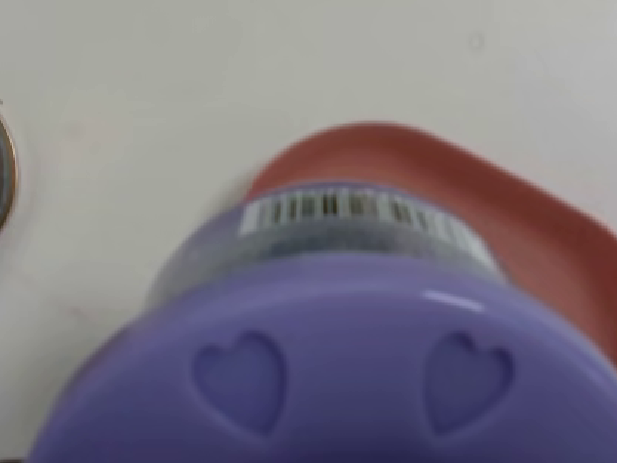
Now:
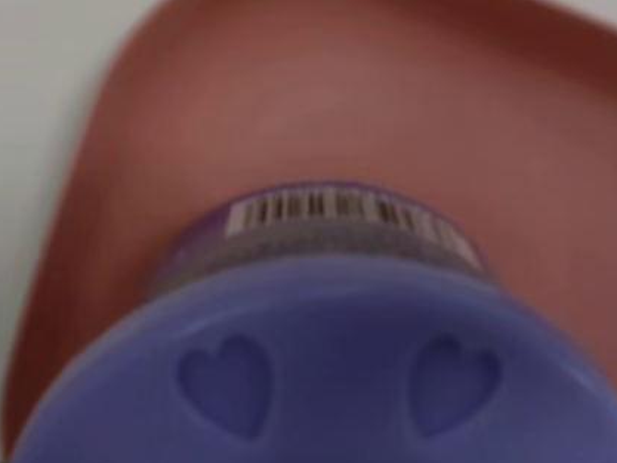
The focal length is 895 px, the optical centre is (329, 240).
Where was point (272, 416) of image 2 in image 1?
moved
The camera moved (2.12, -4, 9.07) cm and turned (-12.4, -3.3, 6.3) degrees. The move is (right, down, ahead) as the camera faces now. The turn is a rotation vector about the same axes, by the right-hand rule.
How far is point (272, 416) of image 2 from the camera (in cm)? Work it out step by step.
Same point in image 1: it moved, so can't triangulate
Depth by eye ~ 8.2 cm
